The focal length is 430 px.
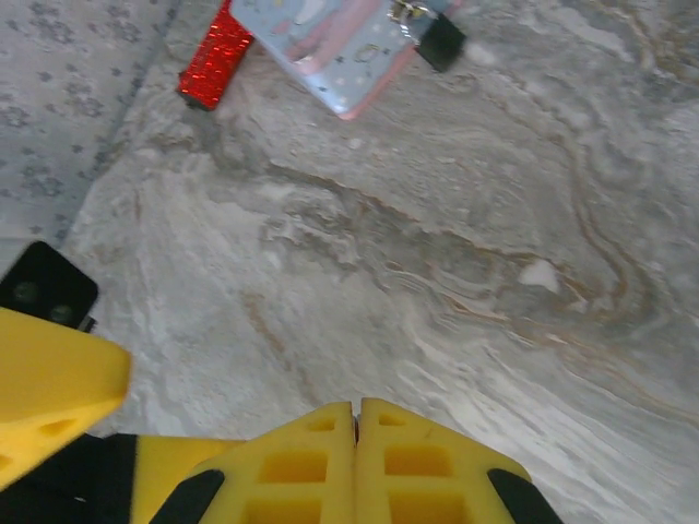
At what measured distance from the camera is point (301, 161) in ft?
1.21

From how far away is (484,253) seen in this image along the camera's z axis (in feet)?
0.89

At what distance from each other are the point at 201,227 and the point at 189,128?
0.437ft

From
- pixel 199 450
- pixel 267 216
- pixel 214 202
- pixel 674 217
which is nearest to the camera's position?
pixel 199 450

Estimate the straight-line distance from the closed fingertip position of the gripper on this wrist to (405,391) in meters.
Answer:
0.18

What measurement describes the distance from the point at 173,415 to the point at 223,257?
0.453 ft

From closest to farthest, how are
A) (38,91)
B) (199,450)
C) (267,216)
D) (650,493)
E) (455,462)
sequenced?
1. (455,462)
2. (199,450)
3. (650,493)
4. (267,216)
5. (38,91)

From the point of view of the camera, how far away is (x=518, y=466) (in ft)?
0.21

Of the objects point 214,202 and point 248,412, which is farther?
point 214,202

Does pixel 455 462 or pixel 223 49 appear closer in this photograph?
pixel 455 462

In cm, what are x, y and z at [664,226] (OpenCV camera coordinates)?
(17.0, -2.0, 22.9)

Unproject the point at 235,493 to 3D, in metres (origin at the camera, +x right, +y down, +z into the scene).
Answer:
(-0.016, 0.032, 0.059)

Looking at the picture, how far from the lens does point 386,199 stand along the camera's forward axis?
31.7 centimetres

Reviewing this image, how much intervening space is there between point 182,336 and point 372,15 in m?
0.30

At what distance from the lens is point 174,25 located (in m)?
0.56

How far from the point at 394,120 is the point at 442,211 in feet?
0.30

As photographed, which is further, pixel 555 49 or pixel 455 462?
pixel 555 49

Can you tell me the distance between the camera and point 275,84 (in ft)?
1.37

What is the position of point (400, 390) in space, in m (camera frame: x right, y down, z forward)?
(0.031, 0.081, 0.269)

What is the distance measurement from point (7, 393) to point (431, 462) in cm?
8.8

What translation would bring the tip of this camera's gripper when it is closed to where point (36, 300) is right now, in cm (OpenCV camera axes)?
(-12.5, -2.0, 7.3)

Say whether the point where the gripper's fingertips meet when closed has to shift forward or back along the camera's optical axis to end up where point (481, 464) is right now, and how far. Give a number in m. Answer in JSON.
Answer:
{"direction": "back", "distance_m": 0.029}

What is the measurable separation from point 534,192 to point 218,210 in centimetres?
27.4

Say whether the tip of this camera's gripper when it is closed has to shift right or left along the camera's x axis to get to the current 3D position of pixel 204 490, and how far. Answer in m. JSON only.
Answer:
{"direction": "left", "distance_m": 0.022}

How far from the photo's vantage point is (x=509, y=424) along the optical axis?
0.23 m

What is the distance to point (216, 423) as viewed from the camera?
0.33 m

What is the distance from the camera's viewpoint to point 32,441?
0.297 feet
